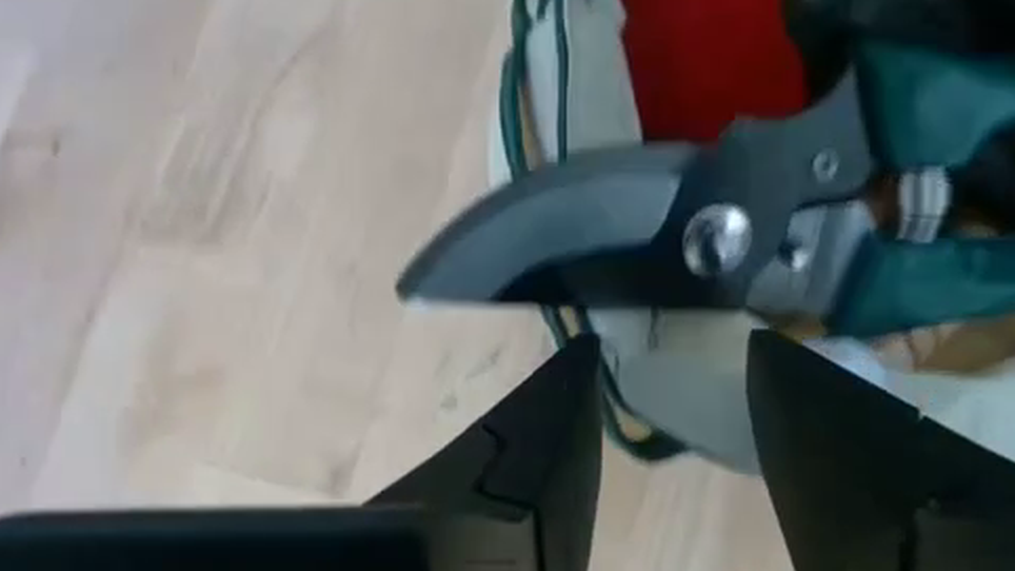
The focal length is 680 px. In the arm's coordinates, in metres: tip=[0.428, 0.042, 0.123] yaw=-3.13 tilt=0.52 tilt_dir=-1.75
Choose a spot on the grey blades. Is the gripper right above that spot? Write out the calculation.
Grey blades: pixel (556, 241)
Where the gripper would land: (659, 355)
Gap right in the picture ≈ -0.018 m
Gap up in the picture ≈ 0.019 m
Picture right, in the arm's axes = (cos(yaw), sin(yaw)) = (cos(-3.13), sin(-3.13)) = (-1.000, -0.012)
Picture up, in the arm's axes = (-sin(yaw), cos(yaw)) = (0.012, -1.000)
Move = gap right × picture right + gap up × picture up = -0.018 × (-1.000, -0.012) + 0.019 × (0.012, -1.000) = (0.018, -0.019) m
Target = tip + move = (0.428, 0.042) + (0.018, -0.019) = (0.446, 0.023) m
Distance to move = √(0.018² + (-0.019)²) = 0.026 m
Lined up (within 0.02 m)? 0.026 ≥ 0.02, so no
